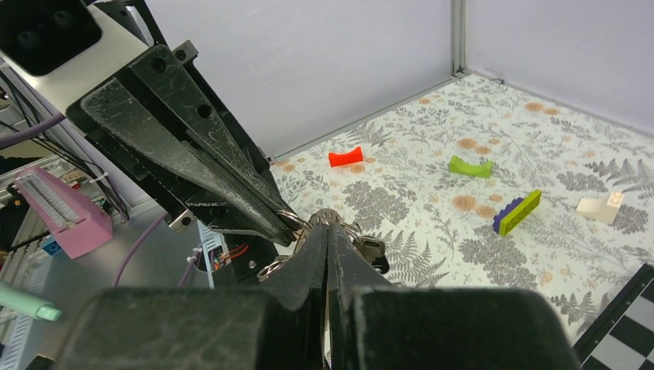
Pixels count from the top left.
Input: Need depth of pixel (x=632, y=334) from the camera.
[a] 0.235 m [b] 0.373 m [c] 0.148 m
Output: b
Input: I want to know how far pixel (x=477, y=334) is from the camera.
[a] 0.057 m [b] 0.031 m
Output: b
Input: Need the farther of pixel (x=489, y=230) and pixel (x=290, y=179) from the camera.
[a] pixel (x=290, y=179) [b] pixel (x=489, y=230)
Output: a
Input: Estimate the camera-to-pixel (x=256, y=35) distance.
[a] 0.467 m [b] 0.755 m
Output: b
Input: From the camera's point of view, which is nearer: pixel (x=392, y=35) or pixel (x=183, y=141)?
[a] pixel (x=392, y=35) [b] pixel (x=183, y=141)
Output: b
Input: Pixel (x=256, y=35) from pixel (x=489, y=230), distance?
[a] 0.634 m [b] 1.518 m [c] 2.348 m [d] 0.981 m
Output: a
